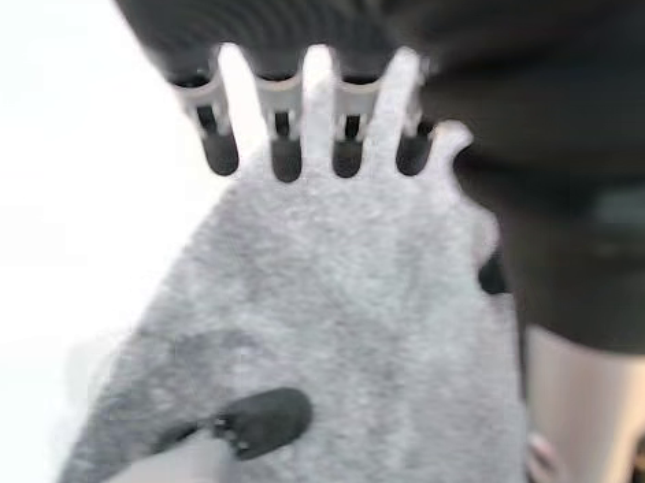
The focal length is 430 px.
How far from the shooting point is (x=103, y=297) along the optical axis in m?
0.542

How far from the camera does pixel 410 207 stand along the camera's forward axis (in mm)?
682

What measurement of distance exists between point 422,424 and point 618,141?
57.2 cm

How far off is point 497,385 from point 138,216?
21.83 inches

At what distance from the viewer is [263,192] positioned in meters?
0.638

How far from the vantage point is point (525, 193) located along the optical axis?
0.169 feet

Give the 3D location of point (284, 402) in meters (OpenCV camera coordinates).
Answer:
(-0.048, 0.200, 0.509)

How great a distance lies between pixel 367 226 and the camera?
652 millimetres

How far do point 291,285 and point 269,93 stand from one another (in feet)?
1.558

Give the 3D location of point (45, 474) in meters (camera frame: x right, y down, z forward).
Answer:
(-0.312, 0.262, 0.456)

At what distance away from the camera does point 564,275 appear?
0.163 feet

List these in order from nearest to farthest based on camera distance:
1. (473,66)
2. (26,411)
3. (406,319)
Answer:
(473,66) < (26,411) < (406,319)

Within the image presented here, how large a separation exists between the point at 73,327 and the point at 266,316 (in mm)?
240

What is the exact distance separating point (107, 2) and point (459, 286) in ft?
2.399

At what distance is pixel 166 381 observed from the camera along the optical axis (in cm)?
51.1

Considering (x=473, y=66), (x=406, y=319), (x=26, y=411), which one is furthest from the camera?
(x=406, y=319)

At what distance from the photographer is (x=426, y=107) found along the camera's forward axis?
0.064 metres

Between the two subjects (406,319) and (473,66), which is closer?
(473,66)

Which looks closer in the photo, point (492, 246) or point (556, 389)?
point (556, 389)

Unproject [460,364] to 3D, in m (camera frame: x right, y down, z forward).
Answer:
(0.193, 0.175, 0.592)

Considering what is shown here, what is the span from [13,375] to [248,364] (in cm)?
27.6

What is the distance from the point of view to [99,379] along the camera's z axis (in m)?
0.502

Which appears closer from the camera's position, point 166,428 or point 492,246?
point 166,428
